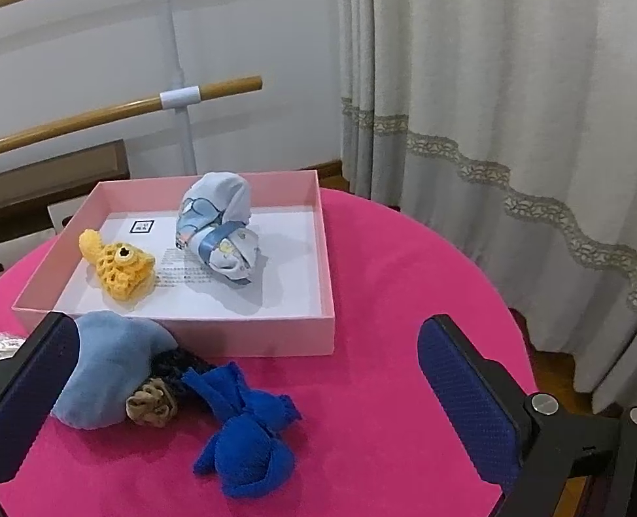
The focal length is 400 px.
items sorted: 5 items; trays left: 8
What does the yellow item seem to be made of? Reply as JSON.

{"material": "crocheted yarn"}

How far are the rolled pale blue patterned cloth near (217,233) and the brown scrunchie near (152,404) from each other?

Approx. 17.9 centimeters

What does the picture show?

A robot gripper is over a bright pink round table holding an open box with two soft items in it, with several more soft items in front of it and a curtain behind.

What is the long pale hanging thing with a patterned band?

a curtain

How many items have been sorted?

5 items

